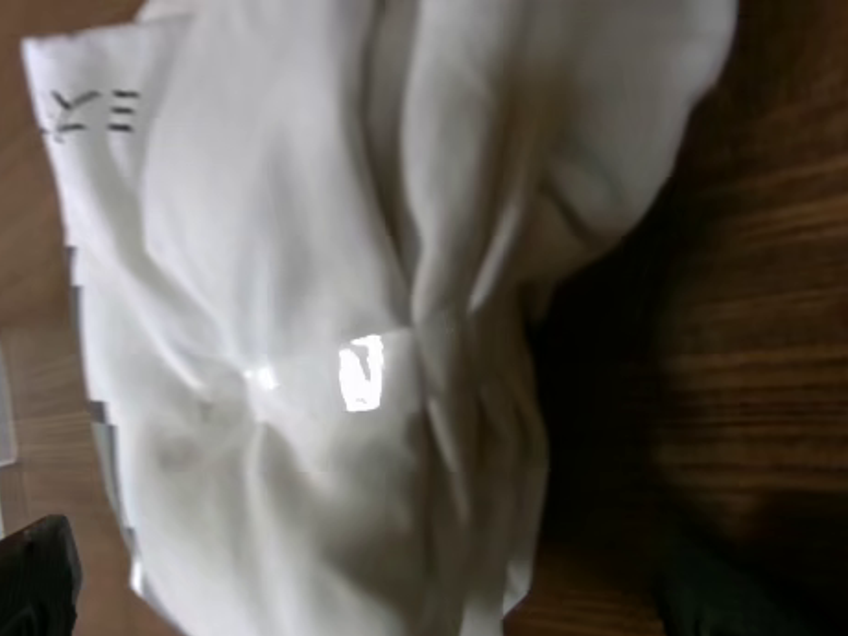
fingertip approach distance the white cloth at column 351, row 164 ... 0.024 meters
the white cloth vertical alignment error from the tool axis, hand camera ... Up: 0.056 meters
L/R offset from the jaws to the white cloth ... Left: 0.004 meters
